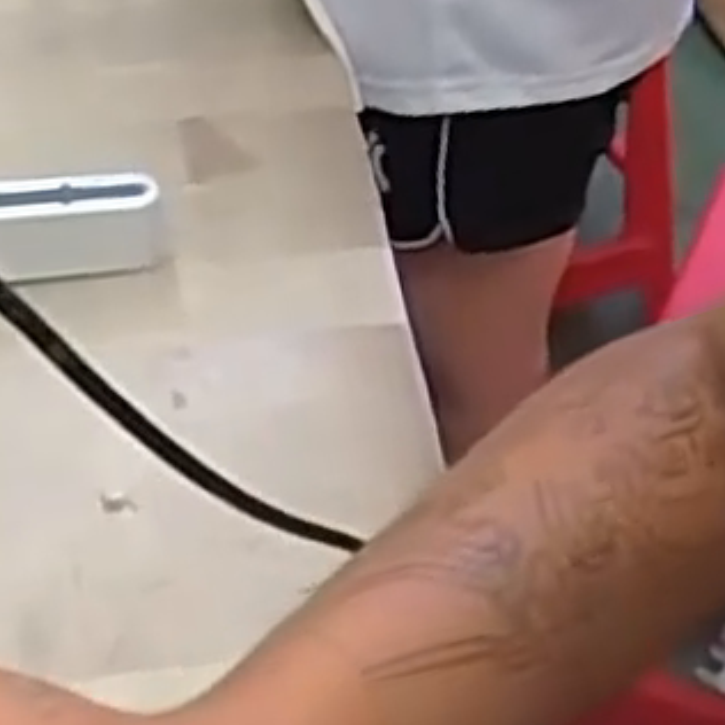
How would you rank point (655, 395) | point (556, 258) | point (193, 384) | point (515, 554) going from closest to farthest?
point (515, 554)
point (655, 395)
point (193, 384)
point (556, 258)

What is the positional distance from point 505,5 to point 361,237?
0.199 meters

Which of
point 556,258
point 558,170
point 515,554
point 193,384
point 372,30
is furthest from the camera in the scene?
point 556,258

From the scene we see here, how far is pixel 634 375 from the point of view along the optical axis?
1.434 feet

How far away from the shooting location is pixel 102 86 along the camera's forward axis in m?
0.808

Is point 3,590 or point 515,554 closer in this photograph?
point 515,554

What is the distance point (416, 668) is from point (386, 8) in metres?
0.530

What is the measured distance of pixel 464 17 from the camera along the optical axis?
0.820 meters

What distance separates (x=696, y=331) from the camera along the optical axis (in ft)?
1.455

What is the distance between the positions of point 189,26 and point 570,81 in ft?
0.709

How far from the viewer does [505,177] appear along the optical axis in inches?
34.98

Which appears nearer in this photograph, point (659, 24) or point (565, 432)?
point (565, 432)

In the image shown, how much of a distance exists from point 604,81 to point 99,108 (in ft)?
0.950

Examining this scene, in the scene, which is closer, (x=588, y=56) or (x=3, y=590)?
(x=3, y=590)

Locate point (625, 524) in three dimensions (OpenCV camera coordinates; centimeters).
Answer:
(7.2, 4.4, 40.2)

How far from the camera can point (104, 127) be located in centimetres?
76.9

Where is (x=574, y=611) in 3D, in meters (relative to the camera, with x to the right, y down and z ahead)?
(0.056, 0.065, 0.388)

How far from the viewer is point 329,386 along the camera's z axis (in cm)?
62.8

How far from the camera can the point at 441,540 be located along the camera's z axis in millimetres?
380

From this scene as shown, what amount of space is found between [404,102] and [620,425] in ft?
1.480

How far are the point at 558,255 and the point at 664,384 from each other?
2.016 feet

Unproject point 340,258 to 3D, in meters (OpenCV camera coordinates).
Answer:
(-0.009, -0.048, 0.694)

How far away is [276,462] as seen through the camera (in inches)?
23.51
